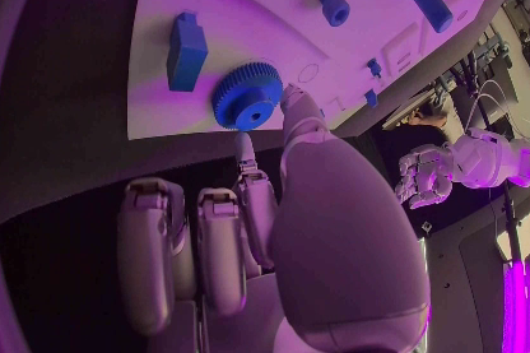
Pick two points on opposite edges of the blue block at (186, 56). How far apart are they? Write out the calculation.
Physical size ≈ 3.2 cm
Endpoints: (183, 91), (192, 12)
Size in pixels = √((192 − 183)² + (91 − 12)²) = 80 px
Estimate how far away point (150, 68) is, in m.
0.072
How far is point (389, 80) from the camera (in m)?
0.289
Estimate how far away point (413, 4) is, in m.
0.113
